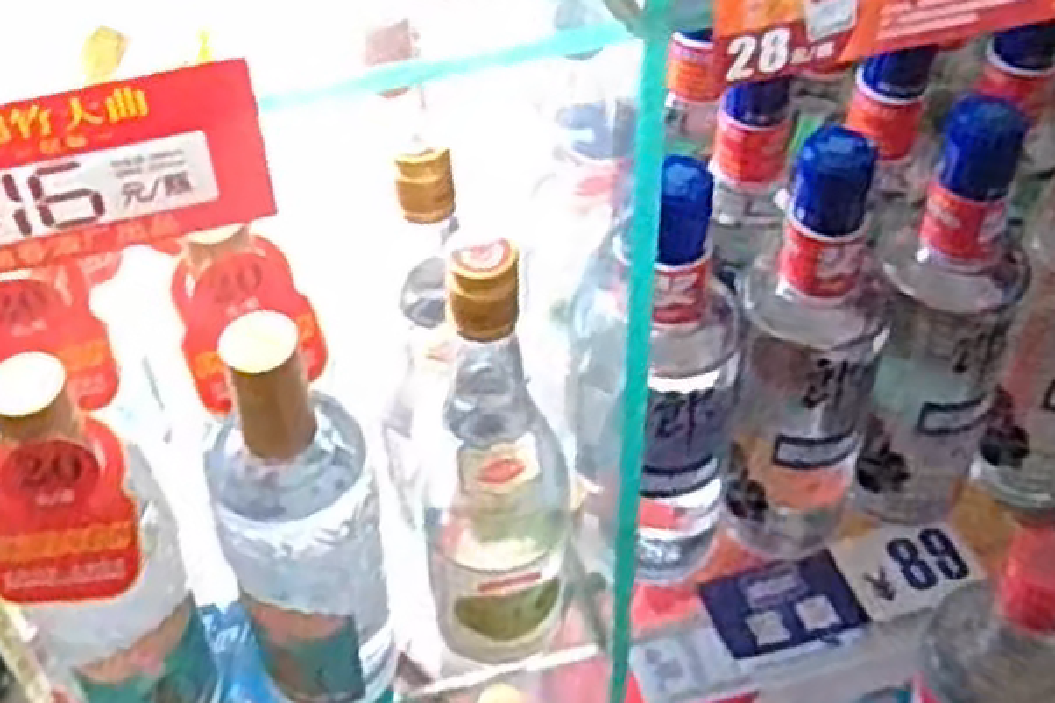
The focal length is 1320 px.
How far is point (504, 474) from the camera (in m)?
0.57
